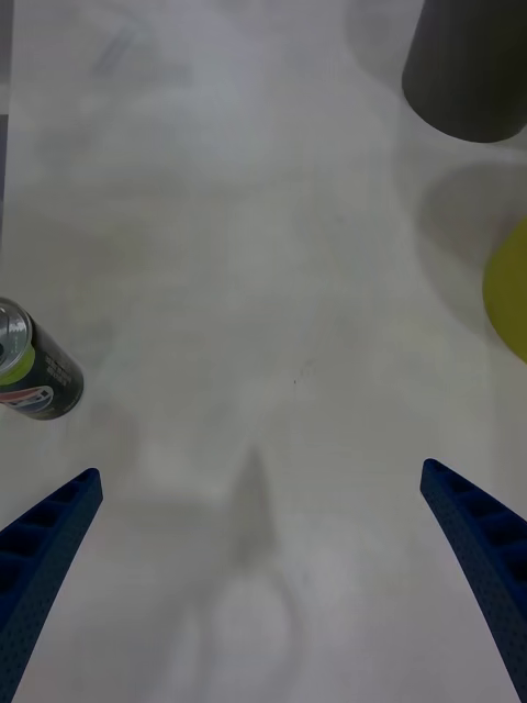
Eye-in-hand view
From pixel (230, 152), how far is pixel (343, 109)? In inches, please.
6 inches
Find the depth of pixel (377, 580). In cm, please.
30 centimetres
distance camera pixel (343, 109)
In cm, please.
47 centimetres
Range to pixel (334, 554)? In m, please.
0.31 metres
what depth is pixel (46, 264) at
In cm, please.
36 centimetres
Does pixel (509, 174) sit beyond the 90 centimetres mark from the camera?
no
